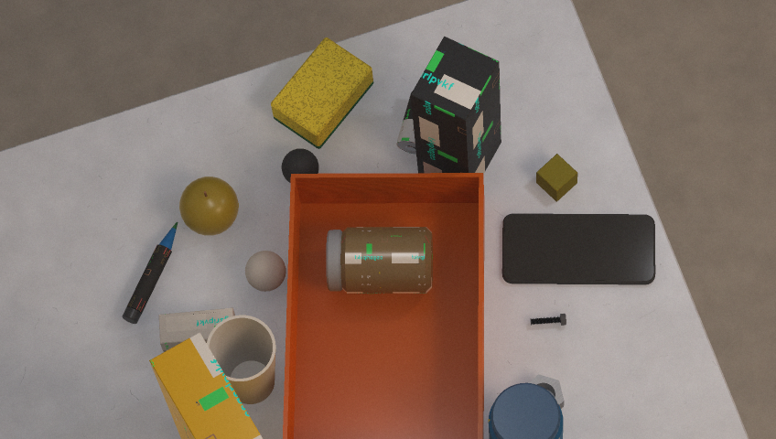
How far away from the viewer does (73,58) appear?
143.77 inches

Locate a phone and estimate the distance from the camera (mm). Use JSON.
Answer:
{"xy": [578, 249], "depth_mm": 2851}

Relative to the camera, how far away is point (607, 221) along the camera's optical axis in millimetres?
2861

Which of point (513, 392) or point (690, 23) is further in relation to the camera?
point (690, 23)

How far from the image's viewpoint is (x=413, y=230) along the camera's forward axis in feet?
9.218

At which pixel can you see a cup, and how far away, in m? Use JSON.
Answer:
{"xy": [245, 356], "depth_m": 2.817}

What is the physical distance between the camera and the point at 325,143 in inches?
114.91

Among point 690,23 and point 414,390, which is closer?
point 414,390

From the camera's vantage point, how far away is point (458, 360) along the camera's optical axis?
2.818 metres

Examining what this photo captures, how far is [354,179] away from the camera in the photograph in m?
2.827

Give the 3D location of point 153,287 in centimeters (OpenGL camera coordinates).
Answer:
(-24.7, -7.2, -285.5)

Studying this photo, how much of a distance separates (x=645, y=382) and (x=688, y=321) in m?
0.081

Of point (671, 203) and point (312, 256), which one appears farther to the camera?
point (671, 203)

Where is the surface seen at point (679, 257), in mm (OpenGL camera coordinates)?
(376, -49, -3505)

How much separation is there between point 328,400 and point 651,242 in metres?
0.377

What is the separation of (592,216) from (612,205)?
2.8 cm

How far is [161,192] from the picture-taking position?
114.44 inches

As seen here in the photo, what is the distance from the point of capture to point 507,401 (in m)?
2.674

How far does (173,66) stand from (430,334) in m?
0.934
